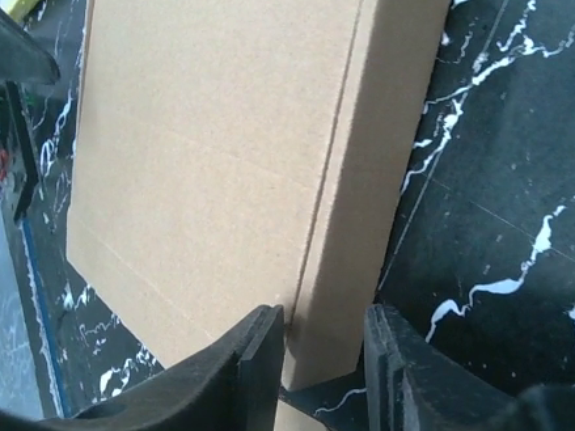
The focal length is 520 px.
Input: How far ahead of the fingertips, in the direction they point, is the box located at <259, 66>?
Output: 64 millimeters
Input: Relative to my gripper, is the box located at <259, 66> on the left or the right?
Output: left
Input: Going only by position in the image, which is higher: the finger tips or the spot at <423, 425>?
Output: the finger tips
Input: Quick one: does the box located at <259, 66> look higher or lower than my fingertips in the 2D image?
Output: higher
